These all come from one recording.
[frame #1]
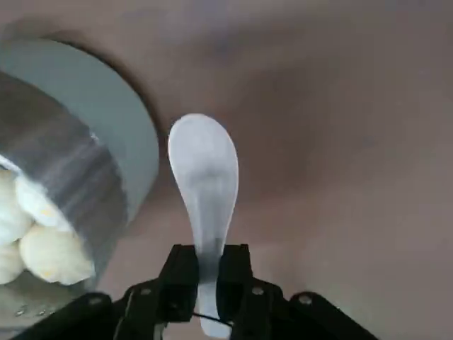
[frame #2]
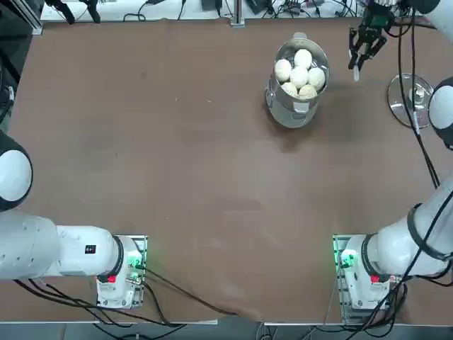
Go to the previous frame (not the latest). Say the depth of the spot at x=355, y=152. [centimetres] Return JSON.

{"estimate_cm": 38}

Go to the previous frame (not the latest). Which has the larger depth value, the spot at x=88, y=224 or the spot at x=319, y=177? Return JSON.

{"estimate": "spot at x=319, y=177"}

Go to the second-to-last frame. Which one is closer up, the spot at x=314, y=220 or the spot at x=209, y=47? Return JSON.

{"estimate": "spot at x=209, y=47"}

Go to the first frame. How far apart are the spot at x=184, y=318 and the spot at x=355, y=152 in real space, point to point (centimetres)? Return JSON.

{"estimate_cm": 34}

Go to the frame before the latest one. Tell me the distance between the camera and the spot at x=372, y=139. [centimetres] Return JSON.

{"estimate_cm": 37}

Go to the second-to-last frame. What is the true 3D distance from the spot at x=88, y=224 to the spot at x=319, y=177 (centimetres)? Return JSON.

{"estimate_cm": 31}

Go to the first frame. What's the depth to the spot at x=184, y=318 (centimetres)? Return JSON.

{"estimate_cm": 11}

